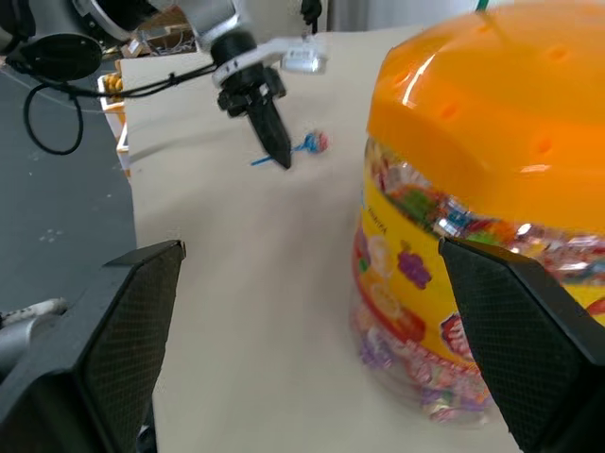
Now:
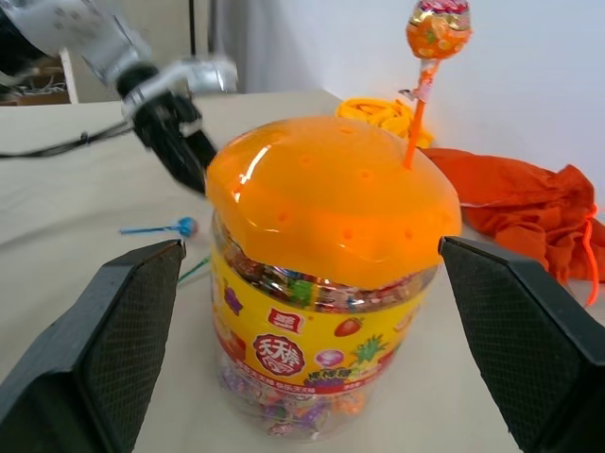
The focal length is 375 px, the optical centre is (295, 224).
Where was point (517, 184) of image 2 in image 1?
out of view
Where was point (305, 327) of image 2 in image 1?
hidden
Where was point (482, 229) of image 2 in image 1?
out of view
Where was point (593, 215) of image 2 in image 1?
out of view
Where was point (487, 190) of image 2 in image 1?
out of view
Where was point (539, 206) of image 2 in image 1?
out of view
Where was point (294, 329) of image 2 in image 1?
hidden
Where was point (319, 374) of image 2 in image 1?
hidden
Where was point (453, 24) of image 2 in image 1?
out of view
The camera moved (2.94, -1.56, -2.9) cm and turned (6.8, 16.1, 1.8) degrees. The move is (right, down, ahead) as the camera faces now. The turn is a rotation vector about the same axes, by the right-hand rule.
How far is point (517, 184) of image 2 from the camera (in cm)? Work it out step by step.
In image 1: out of view, so can't triangulate
Depth by eye ≈ 51.1 cm
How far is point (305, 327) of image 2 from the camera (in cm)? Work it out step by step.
In image 1: hidden, so can't triangulate
Depth by eye ≈ 20.0 cm
